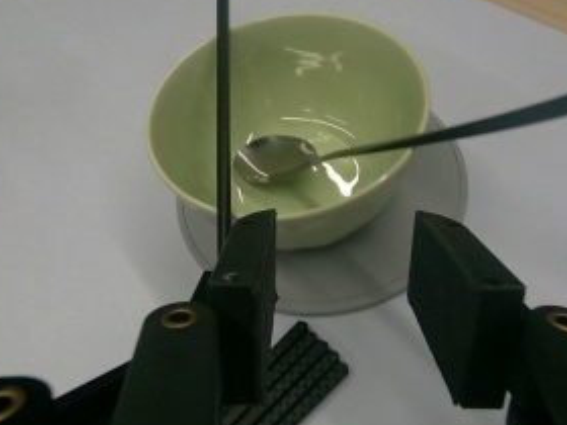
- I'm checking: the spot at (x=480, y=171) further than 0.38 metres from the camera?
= No
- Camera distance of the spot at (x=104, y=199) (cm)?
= 26.5
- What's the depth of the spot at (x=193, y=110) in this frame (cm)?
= 22.1
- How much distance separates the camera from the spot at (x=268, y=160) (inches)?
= 9.3
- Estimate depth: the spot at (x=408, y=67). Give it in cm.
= 19.7
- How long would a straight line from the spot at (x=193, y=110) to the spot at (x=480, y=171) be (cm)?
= 15.8
